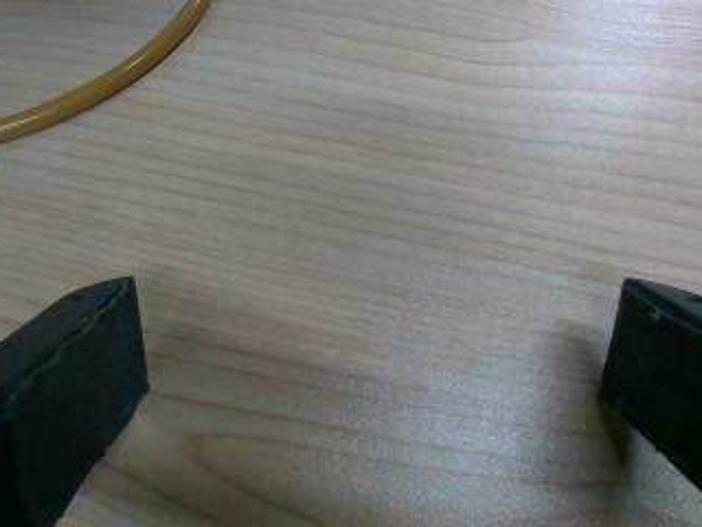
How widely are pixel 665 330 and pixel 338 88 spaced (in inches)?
3.54

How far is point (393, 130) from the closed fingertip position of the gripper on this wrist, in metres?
0.040

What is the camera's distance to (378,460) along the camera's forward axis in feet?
0.287

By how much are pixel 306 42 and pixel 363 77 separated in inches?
0.79

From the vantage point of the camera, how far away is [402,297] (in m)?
0.101

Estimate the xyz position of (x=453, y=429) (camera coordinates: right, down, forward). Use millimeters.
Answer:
(19, 31, 91)

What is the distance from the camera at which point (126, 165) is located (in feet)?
0.370

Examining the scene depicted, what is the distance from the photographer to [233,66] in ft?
0.411

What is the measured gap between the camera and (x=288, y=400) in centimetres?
9.2

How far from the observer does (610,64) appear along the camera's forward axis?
0.129 metres

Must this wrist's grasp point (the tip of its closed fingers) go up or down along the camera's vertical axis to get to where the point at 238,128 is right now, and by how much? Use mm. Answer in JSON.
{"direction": "up", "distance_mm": 40}

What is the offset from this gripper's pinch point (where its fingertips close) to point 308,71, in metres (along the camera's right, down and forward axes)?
(-0.015, -0.057, 0.012)

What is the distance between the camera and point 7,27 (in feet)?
0.436

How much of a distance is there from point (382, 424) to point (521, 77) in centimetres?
9.5

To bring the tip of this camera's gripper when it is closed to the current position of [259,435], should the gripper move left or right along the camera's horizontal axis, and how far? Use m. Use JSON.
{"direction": "left", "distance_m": 0.021}

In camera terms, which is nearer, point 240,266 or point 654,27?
point 240,266

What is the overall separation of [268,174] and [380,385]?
55 mm

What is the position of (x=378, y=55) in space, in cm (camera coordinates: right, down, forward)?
(0.7, -5.5, 12.7)

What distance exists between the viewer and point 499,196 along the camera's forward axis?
0.367 feet

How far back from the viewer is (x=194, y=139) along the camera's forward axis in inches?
4.56

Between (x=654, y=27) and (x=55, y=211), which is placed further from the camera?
(x=654, y=27)

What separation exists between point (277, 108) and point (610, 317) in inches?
3.56

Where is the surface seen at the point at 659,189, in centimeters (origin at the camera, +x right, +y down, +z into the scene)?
(7.2, -1.7, 11.5)

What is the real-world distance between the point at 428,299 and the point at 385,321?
1.1 centimetres
